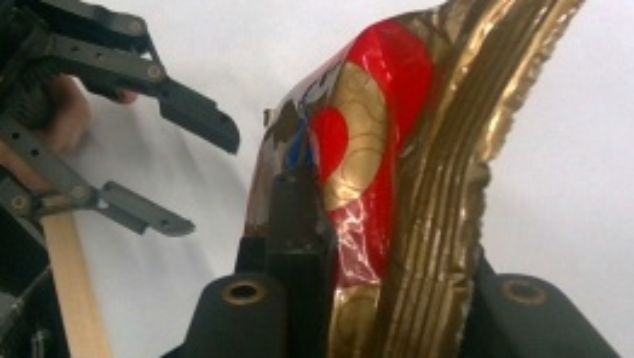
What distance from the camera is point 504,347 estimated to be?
0.218 ft

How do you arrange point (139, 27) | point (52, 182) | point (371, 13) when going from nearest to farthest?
point (52, 182) < point (139, 27) < point (371, 13)

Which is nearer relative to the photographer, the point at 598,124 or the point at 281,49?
the point at 598,124

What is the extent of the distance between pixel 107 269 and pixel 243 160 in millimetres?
92

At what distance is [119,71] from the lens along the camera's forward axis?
220 mm

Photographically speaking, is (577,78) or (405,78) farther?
(577,78)

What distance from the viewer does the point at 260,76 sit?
307 millimetres

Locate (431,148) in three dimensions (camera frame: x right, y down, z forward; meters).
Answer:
(0.016, -0.004, 0.075)

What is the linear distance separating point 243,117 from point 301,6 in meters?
0.08

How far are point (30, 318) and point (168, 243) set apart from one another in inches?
6.08

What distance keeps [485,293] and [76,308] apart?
0.25m

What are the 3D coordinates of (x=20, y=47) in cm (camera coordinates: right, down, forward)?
(-12.2, -5.4, 21.2)

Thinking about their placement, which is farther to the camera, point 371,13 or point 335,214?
point 371,13

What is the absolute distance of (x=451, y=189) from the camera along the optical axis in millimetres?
71

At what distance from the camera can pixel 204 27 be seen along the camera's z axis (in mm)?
339

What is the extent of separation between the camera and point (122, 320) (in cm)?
25.9

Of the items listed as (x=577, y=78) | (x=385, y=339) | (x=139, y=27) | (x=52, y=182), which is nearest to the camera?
(x=385, y=339)

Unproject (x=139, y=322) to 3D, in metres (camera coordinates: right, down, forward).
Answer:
(-0.088, 0.071, 0.256)

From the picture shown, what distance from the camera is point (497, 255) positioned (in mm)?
220

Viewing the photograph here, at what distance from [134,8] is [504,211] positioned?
0.29 metres

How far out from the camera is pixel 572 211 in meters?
0.22

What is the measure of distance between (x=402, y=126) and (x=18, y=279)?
1.797 ft

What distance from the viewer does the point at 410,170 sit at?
0.252 feet
